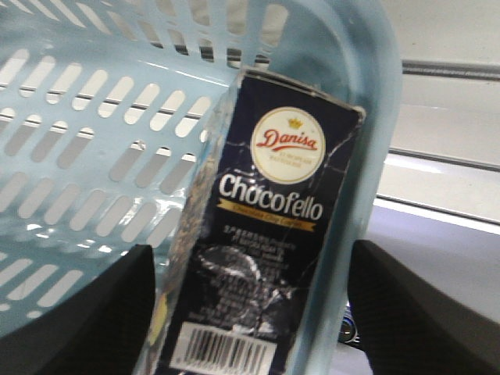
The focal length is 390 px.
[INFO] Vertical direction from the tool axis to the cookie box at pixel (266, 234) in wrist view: Up.
